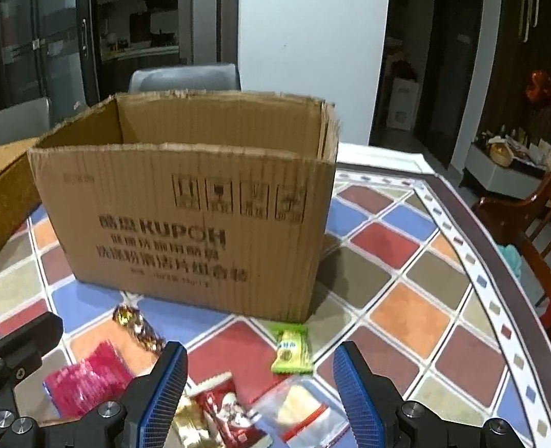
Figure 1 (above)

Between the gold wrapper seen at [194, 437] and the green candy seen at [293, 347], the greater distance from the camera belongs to the green candy.
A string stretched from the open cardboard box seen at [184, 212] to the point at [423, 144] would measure 131.7 inches.
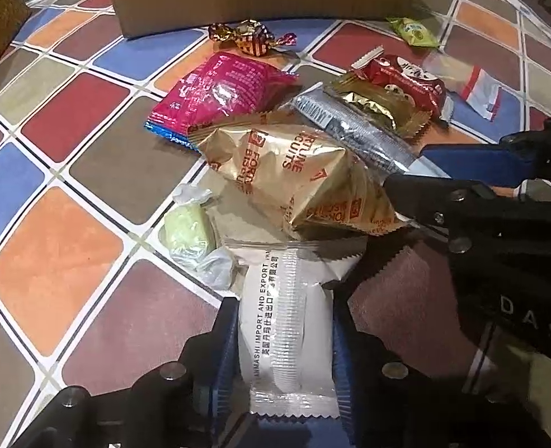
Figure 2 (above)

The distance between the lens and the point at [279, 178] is 4.6 inches.
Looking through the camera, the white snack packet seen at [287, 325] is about 3.9 inches away.
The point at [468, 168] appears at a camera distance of 5.2 inches.
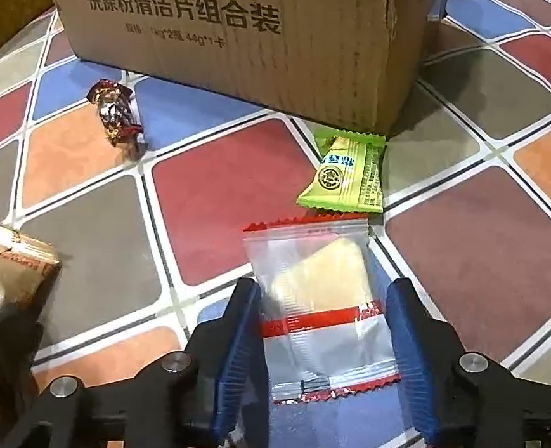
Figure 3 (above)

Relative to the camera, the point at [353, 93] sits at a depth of 6.0 inches.
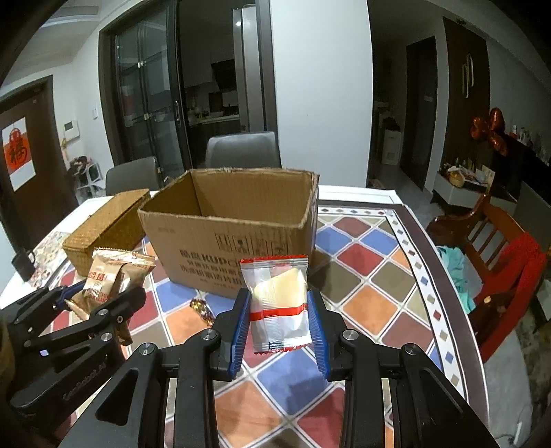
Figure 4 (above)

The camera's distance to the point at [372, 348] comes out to 2.5 inches.
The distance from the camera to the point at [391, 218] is 18.7 inches.
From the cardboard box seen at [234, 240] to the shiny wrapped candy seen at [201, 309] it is 5.0 inches.
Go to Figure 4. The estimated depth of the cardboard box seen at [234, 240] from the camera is 8.8 inches.
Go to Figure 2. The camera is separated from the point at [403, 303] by 5.1 inches.
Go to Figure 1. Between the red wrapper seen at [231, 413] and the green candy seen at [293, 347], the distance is 2.8 inches.
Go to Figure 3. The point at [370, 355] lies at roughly 4.6 inches from the camera.
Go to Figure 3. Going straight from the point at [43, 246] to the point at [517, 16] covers 13.9 inches.
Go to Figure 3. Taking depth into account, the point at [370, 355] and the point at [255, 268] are 1.9 inches apart.
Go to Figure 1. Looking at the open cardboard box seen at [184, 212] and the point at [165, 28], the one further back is the point at [165, 28].
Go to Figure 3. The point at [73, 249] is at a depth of 6.1 inches.
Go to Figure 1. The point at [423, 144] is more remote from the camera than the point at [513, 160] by 50.1 inches.
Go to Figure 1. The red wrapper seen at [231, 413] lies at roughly 6.8 inches from the camera.
